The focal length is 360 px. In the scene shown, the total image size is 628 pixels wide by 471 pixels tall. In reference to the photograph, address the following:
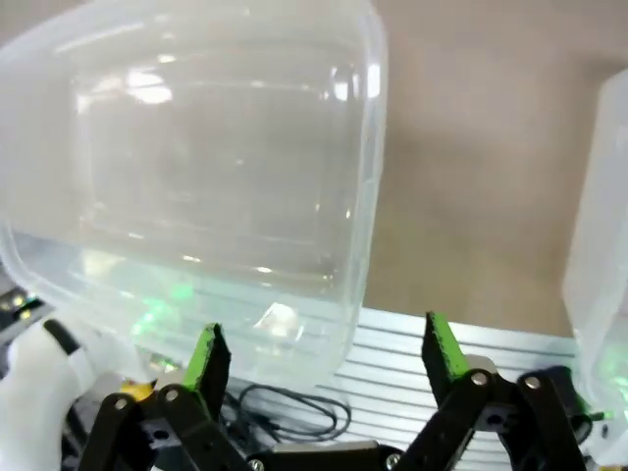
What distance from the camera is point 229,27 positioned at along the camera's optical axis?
222 millimetres

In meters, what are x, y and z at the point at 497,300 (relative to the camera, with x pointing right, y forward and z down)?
(0.134, 0.237, 0.042)

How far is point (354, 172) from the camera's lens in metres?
0.236

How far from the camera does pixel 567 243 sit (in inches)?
8.15

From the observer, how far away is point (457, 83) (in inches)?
7.74

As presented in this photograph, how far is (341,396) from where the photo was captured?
1.597 ft

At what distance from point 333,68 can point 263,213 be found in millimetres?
117

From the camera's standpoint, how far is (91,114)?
281 millimetres

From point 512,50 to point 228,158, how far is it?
215mm

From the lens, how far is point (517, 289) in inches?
9.03

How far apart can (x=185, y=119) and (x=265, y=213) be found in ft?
0.325

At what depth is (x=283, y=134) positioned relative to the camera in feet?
0.788

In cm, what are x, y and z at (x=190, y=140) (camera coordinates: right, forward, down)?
(-9.7, 26.1, -8.0)

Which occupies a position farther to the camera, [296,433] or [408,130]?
[296,433]

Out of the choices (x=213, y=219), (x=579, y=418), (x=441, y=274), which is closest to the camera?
(x=441, y=274)

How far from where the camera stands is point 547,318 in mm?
229

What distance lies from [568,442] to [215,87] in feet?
0.916

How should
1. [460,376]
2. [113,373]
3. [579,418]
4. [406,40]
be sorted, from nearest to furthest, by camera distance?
[460,376], [406,40], [579,418], [113,373]

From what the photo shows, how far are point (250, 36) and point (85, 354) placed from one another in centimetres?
39.2

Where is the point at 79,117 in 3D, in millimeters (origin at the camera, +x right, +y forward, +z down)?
(-234, 286, -125)

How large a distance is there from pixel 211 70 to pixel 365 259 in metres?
0.182

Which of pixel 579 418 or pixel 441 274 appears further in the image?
pixel 579 418

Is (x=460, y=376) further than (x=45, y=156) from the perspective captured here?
No
